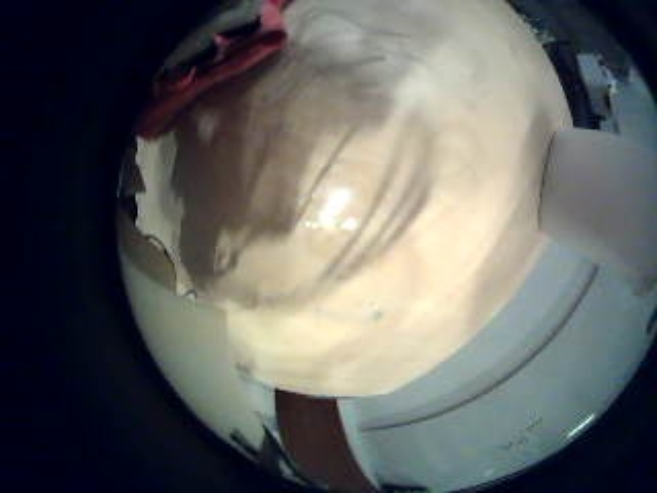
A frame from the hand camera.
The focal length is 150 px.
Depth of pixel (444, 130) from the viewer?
8.3 cm.
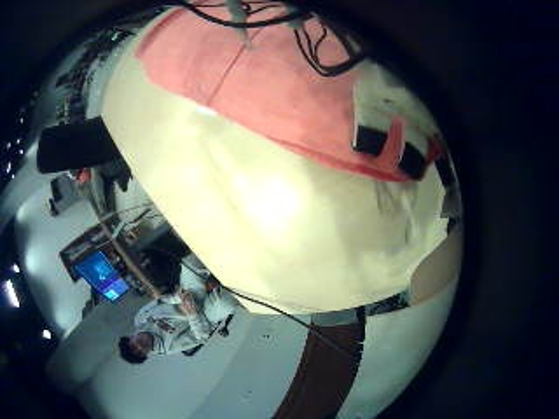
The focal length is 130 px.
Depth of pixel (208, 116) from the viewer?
11.5 cm.
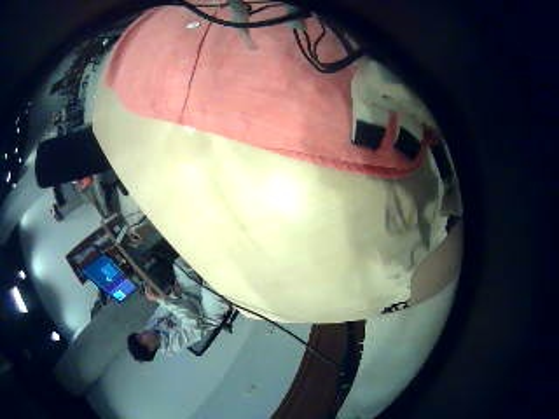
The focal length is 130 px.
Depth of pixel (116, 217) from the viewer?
315.0 cm.
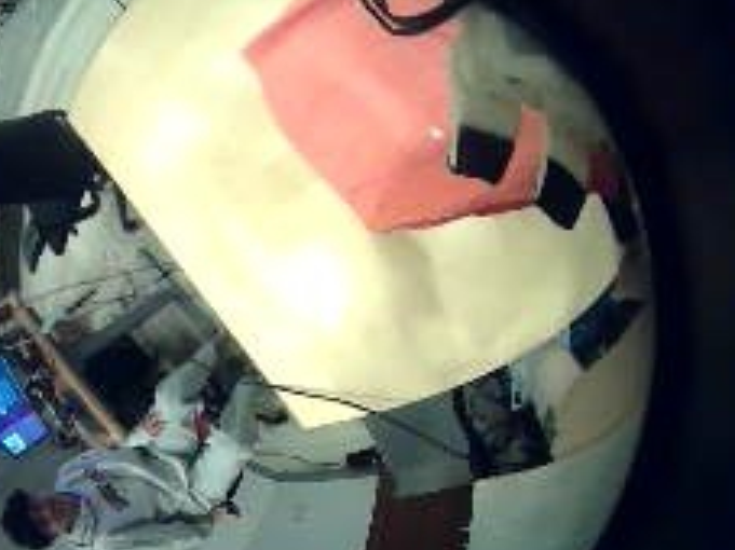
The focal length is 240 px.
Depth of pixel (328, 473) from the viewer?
147.4 cm.
